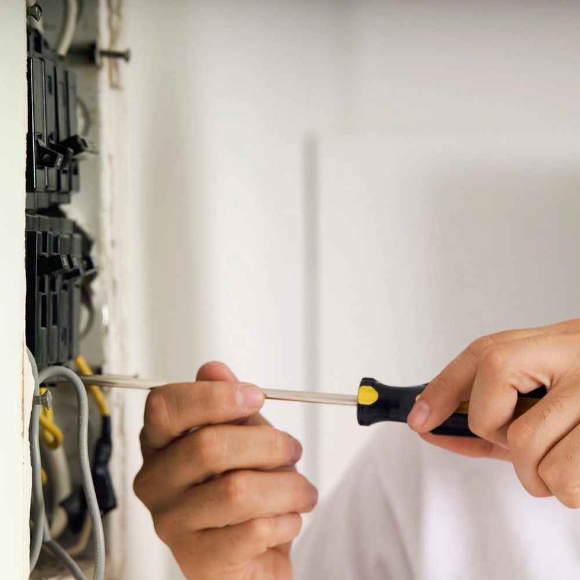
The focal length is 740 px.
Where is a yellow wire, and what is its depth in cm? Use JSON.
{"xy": [94, 387], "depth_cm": 42.0}
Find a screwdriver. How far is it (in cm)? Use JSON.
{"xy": [368, 399], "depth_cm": 34.4}
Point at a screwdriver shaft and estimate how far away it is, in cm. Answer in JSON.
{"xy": [267, 391], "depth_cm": 34.3}
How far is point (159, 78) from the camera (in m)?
0.50
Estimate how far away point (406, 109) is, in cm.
54.0
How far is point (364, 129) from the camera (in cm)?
54.4
